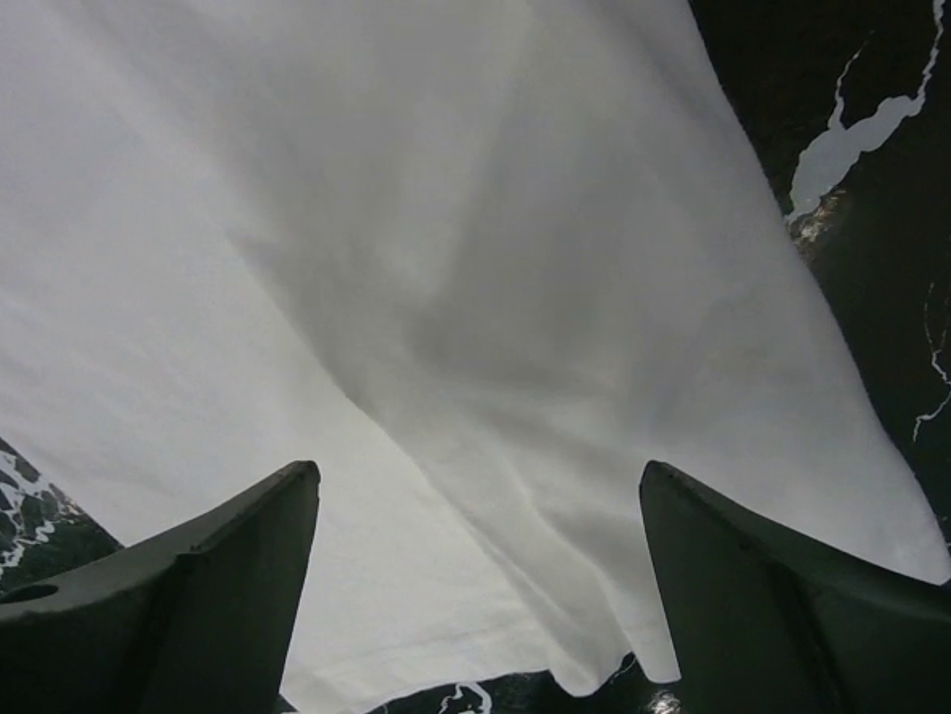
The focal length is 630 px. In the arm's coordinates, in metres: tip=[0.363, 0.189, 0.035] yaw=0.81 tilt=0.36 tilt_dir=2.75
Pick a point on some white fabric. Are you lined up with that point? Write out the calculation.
White fabric: pixel (454, 252)
Spot straight below the gripper: (487, 429)
Error right in the picture ≈ -0.007 m
Error up in the picture ≈ 0.048 m
Picture right, in the arm's axes = (cos(yaw), sin(yaw)) = (cos(0.81), sin(0.81)) = (0.689, 0.724)
Picture up, in the arm's axes = (-sin(yaw), cos(yaw)) = (-0.724, 0.689)
Move = error right * picture right + error up * picture up = -0.007 * (0.689, 0.724) + 0.048 * (-0.724, 0.689) = (-0.040, 0.028) m
Target = tip + move = (0.363, 0.189) + (-0.040, 0.028) = (0.323, 0.217) m
Distance to move = sqrt((-0.040)^2 + 0.028^2) = 0.049 m
Lined up (within 0.02 m)? 0.049 >= 0.02, so no
